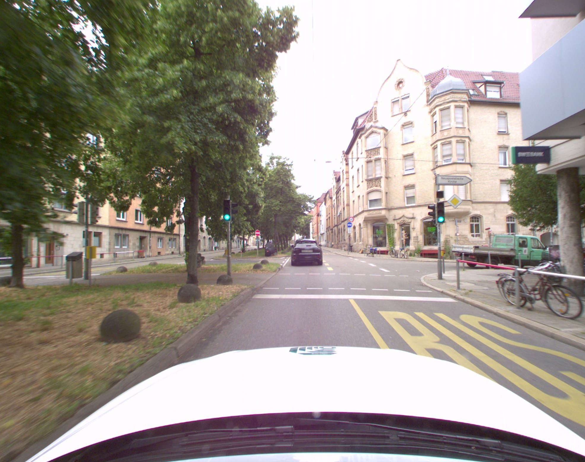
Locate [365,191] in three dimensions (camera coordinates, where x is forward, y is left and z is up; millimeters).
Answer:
(32087, -8394, 4425)

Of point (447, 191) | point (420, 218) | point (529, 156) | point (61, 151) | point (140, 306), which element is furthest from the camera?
point (420, 218)

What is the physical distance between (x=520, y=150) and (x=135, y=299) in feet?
33.1

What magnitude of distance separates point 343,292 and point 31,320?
21.7 ft

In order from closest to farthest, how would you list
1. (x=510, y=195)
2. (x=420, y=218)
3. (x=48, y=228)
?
1. (x=48, y=228)
2. (x=510, y=195)
3. (x=420, y=218)

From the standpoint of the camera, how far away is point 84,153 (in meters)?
4.47

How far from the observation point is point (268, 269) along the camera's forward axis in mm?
14026

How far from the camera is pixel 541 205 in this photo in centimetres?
1070

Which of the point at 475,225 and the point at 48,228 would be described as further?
the point at 475,225

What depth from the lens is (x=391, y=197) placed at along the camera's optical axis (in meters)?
30.9

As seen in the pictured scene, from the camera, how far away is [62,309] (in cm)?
557

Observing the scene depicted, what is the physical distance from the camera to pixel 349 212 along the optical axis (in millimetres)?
44512

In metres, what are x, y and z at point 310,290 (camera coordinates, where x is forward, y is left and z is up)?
(8.62, -0.57, -1.78)

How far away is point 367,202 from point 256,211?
20.4 meters

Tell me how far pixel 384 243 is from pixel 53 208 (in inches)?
1508

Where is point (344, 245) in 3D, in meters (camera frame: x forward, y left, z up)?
(46.39, -8.73, -2.37)

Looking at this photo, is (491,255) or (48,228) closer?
(48,228)

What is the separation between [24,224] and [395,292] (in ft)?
26.2

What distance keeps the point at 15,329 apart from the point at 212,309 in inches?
108

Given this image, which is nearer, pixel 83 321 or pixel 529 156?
pixel 83 321

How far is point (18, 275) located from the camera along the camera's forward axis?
8812mm

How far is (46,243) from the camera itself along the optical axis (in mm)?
3399

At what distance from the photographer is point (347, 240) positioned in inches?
1742
